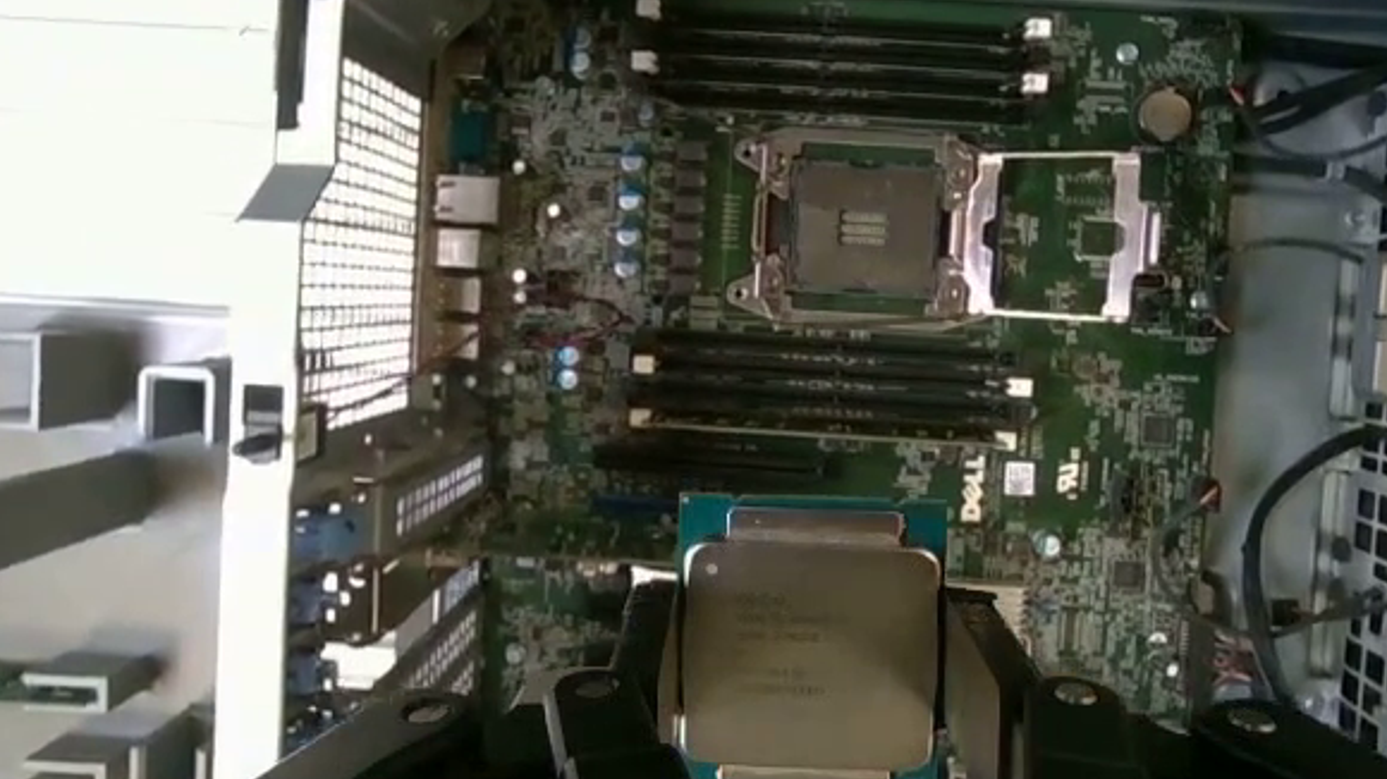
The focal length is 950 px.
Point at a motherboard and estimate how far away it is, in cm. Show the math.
Position in the image: (866, 249)
Opposite edges: (471, 344), (1214, 361)
Apparent size = √((1214 - 471)² + (361 - 344)²) = 743 px
True size ≈ 29.4 cm
Depth = focal length × true size / apparent size = 950 × 29.4 / 743 = 37.6 cm
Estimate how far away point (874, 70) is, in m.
0.368
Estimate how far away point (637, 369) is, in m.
0.358
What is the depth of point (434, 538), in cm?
31.8
